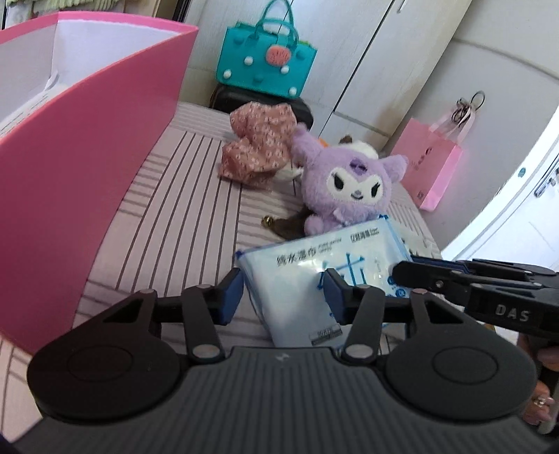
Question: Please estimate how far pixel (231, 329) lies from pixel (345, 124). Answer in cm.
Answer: 112.6 cm

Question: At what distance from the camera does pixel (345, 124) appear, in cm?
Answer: 111.0 cm

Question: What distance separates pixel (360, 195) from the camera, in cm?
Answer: 19.2 cm

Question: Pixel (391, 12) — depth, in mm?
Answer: 729 mm

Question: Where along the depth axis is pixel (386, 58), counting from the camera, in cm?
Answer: 88.2 cm

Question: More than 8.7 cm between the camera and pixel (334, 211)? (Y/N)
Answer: Y

